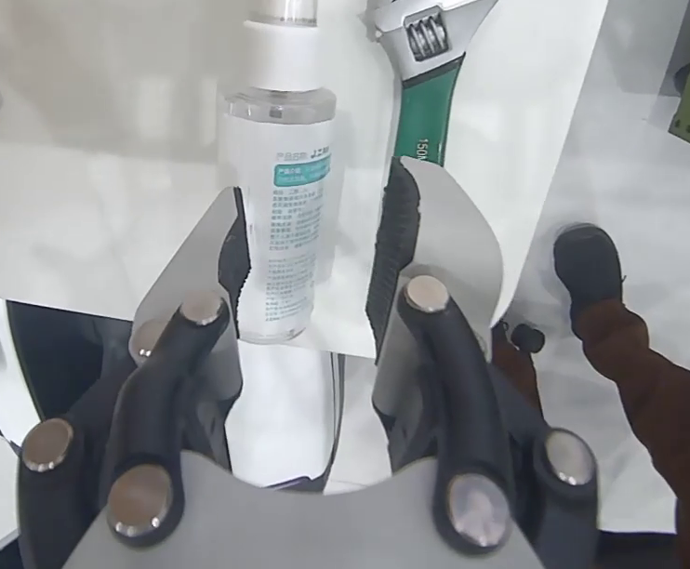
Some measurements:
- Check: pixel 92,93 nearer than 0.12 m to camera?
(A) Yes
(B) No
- B
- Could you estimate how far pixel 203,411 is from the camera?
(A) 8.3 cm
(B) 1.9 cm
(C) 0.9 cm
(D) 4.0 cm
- A
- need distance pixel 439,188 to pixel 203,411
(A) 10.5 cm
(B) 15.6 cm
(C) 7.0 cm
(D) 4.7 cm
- C
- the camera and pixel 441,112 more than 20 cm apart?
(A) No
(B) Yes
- A
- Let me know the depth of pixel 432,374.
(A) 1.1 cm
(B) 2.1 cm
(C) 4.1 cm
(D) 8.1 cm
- D
